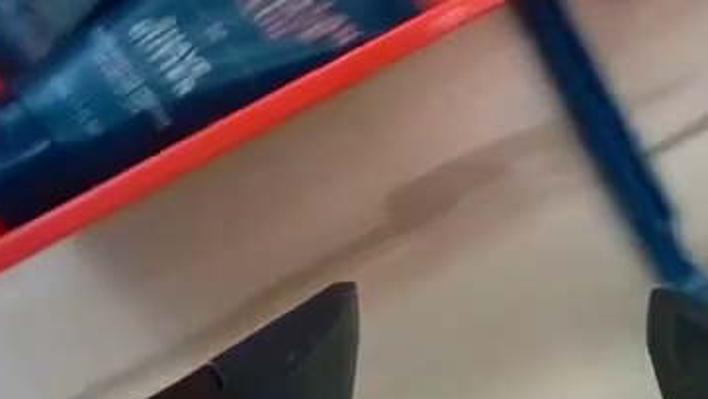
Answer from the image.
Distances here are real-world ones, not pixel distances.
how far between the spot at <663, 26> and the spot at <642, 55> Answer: 0.010 m
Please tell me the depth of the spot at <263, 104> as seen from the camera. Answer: 0.104 m
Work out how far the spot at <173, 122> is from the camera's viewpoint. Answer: 0.139 m
